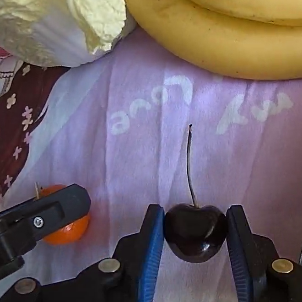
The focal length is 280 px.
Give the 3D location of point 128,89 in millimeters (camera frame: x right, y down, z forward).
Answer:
(-15, -40, 180)

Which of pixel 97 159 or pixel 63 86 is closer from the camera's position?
pixel 97 159

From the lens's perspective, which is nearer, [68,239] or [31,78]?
[68,239]

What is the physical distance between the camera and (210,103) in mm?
159

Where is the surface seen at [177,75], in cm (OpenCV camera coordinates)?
(1.6, -4.6, 16.8)

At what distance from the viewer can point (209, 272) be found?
137 millimetres

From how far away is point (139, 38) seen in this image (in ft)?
0.612

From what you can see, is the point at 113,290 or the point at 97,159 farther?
the point at 97,159

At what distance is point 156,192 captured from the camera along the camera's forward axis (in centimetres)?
15.9

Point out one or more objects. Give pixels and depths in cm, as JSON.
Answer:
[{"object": "dark cherry", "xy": [195, 234], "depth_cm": 11.3}, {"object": "orange", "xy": [71, 230], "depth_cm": 15.3}]

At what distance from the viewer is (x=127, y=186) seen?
16.7cm

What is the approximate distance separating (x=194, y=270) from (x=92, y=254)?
66mm

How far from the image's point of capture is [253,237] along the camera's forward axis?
0.097m

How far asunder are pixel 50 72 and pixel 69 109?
1.91 inches

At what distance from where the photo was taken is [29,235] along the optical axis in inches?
4.55

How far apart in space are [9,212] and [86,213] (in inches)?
2.00

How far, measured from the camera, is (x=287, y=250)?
0.404 ft
